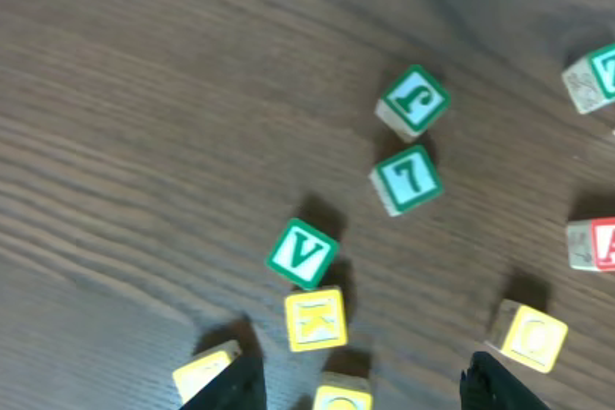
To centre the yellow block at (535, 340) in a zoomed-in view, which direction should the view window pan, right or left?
right

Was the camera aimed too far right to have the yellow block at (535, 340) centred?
no

